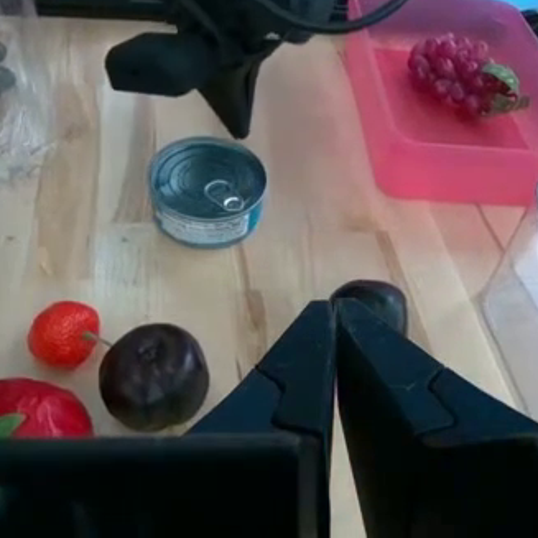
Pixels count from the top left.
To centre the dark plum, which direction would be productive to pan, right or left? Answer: left
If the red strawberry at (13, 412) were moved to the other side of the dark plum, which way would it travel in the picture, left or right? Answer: right
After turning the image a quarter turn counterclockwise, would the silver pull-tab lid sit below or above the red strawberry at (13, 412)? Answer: above
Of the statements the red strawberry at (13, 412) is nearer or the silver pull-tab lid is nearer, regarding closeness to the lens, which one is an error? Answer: the silver pull-tab lid is nearer
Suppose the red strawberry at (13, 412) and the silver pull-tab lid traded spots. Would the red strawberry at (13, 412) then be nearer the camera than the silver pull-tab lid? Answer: no
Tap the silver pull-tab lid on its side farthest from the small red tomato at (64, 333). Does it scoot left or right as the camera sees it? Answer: left
